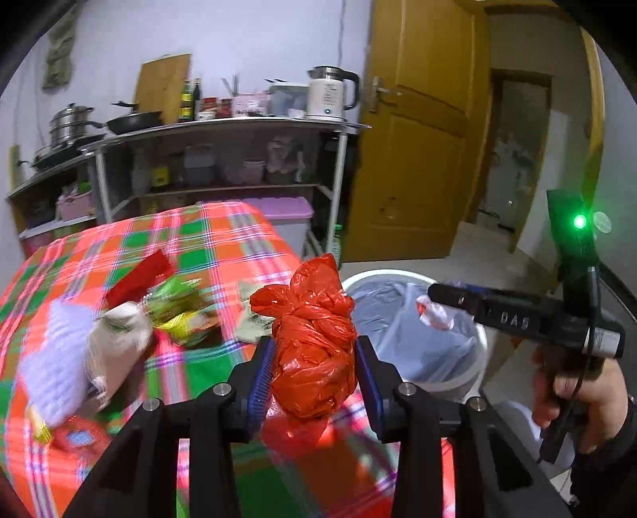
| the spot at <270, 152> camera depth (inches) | 39.4 |
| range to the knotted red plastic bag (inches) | 4.2 |
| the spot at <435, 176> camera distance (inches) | 45.7 |
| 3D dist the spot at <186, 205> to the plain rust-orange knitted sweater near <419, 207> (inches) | not visible |
